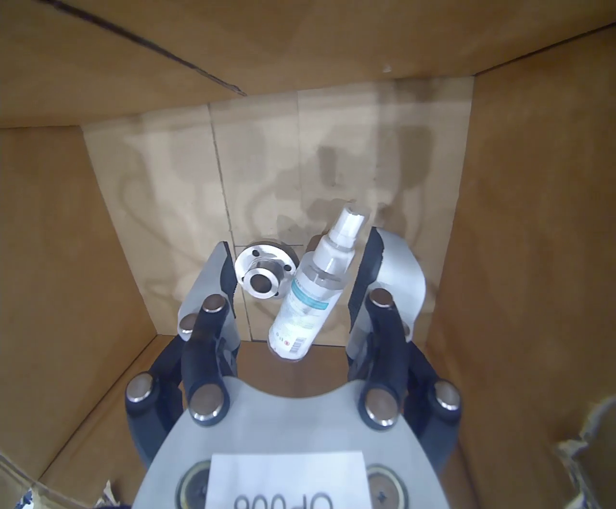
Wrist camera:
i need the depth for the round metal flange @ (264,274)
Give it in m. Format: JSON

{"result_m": 0.197}

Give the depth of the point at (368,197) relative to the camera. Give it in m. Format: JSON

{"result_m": 0.183}

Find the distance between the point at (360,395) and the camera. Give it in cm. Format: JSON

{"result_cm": 5.9}

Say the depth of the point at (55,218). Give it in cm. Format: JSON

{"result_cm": 17.8}

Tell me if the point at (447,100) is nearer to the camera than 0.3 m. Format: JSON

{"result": true}

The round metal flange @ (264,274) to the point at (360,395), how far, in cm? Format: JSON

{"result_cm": 14.6}

